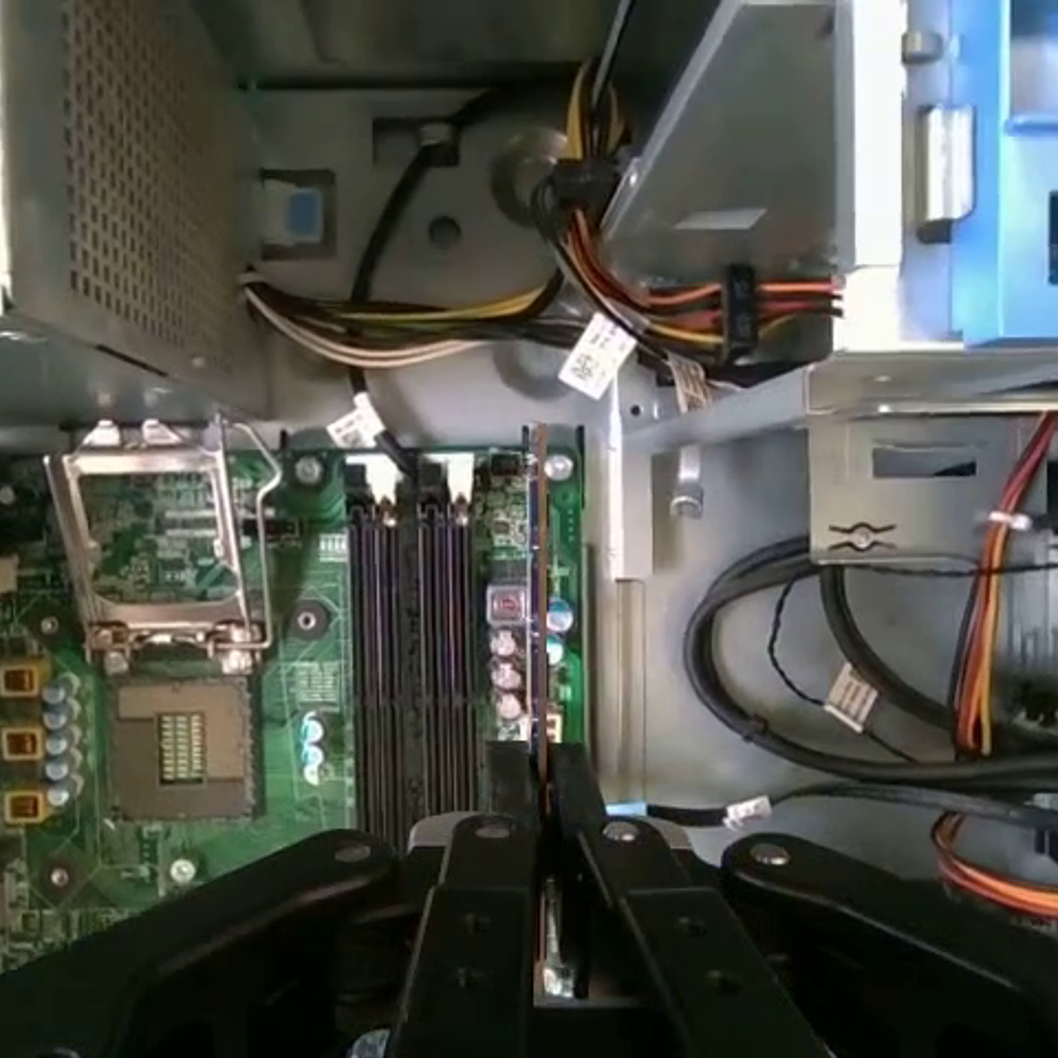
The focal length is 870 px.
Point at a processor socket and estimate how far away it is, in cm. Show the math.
Position in the image: (181, 761)
Opposite edges: (111, 750), (252, 750)
Apparent size = 252 - 111 = 141 px
True size: about 4.1 cm
Distance from the camera = focal length * true size / apparent size = 870 * 4.1 / 141 = 25.3 cm
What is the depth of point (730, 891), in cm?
10.7
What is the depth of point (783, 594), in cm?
27.0
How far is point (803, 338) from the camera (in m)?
0.24
